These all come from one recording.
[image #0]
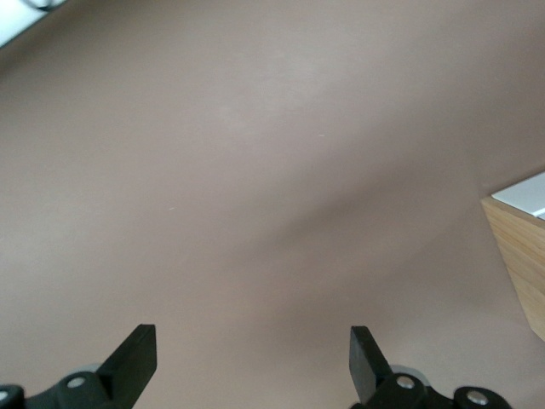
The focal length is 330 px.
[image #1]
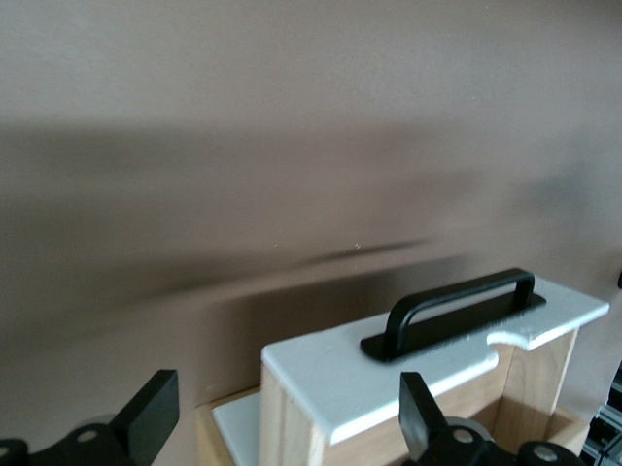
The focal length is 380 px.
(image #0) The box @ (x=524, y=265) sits 462 millimetres from the camera.
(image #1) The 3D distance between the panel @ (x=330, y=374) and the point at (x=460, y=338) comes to 116 millimetres.
